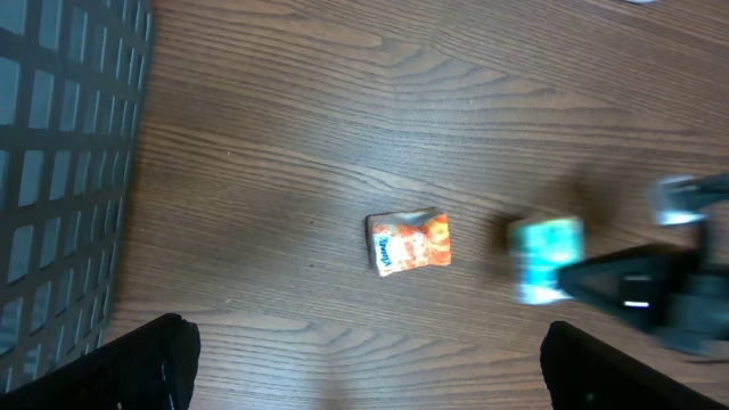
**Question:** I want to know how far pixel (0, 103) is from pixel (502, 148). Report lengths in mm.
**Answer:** around 366 mm

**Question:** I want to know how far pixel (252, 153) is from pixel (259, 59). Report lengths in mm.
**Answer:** around 84 mm

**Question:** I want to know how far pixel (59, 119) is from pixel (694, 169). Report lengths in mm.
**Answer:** around 573 mm

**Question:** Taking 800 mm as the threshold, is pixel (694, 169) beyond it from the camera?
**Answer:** no

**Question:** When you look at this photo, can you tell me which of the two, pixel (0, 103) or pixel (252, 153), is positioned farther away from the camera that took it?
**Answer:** pixel (252, 153)

